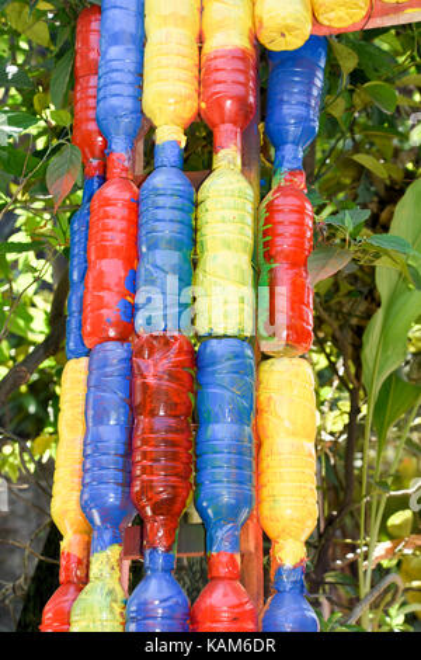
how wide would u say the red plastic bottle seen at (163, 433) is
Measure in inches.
Best guess: 2.3 in.

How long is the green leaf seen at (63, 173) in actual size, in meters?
Probably 0.081 m.

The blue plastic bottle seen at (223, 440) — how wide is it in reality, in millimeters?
Looks like 55 mm.

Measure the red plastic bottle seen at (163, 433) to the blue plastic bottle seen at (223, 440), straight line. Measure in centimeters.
That's roughly 6.3 cm.

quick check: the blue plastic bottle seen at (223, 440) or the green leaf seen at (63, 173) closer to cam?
The closer one is the blue plastic bottle.

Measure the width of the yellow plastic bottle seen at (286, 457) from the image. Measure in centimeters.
I'd put it at 5.9 cm.

